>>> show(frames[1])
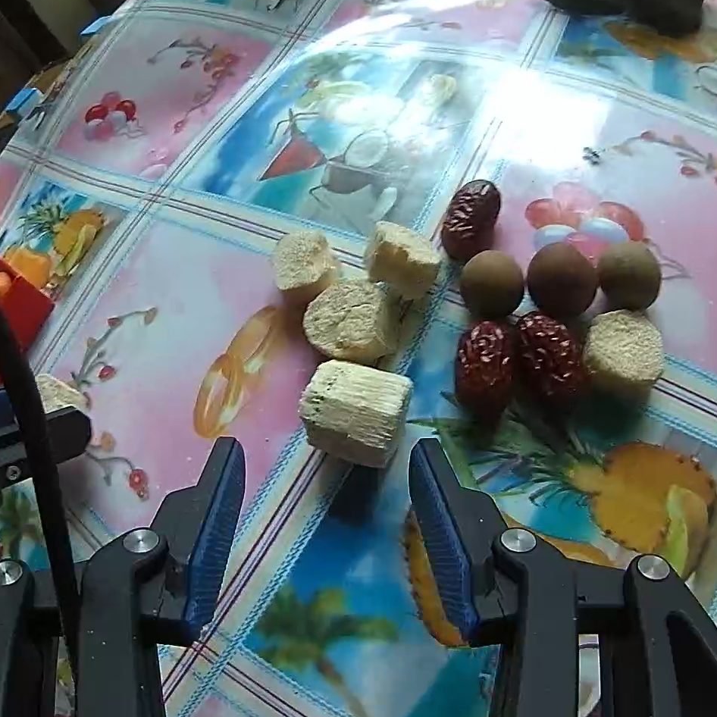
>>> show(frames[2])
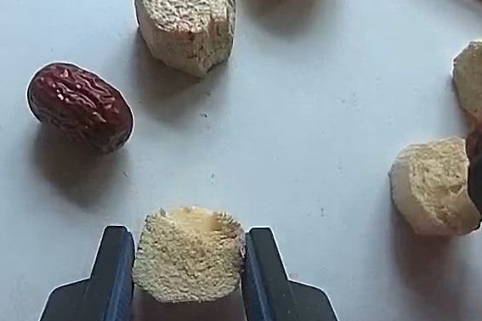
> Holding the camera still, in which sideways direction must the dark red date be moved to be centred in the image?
Right
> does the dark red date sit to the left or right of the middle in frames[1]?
Right
